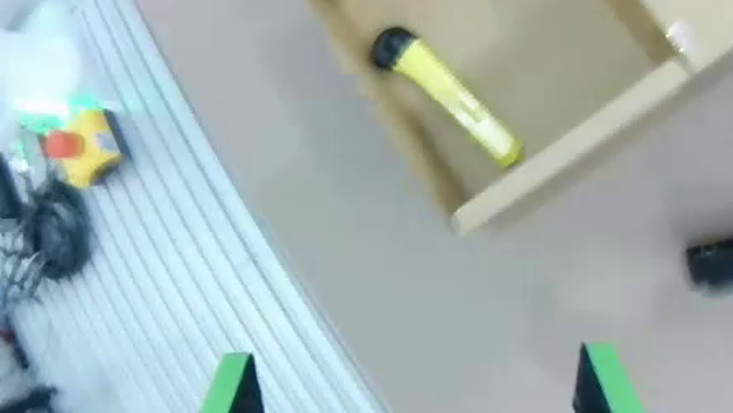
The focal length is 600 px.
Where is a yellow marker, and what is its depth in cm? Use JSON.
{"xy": [446, 99], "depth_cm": 45.4}
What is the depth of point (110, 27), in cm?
73.0
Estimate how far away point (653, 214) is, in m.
0.418
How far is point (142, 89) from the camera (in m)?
0.717
